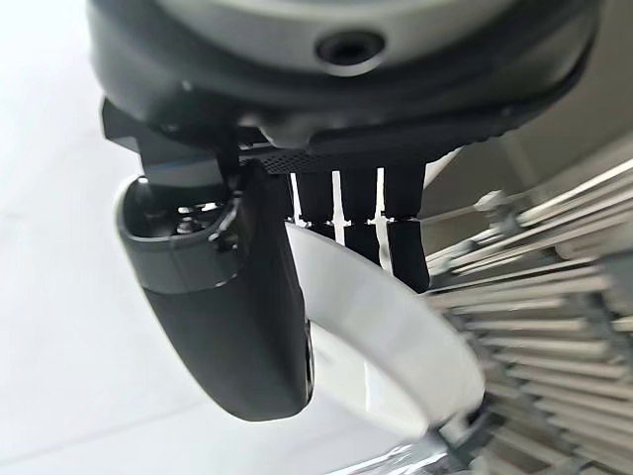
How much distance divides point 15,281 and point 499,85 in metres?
0.656

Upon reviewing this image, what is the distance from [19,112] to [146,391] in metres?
0.518

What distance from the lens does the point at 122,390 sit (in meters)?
0.454

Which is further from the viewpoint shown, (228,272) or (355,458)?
(355,458)

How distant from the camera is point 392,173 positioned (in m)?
0.128

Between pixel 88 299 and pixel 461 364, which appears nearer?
pixel 461 364

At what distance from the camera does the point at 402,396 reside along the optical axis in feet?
0.366

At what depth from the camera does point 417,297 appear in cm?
10.8

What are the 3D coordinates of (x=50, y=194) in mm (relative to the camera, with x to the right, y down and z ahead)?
(-435, -87, 484)

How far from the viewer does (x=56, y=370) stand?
45.5 centimetres

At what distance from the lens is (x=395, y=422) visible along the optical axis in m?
0.150

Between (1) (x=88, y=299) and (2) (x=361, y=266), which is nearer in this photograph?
(2) (x=361, y=266)

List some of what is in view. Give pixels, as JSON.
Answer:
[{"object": "plate", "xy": [376, 336]}]

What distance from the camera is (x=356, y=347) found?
103 mm

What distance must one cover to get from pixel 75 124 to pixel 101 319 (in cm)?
33.4

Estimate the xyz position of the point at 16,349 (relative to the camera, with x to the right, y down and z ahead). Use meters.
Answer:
(-0.466, 0.158, 0.455)

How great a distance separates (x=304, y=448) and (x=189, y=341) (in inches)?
18.59

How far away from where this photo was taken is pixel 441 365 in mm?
112
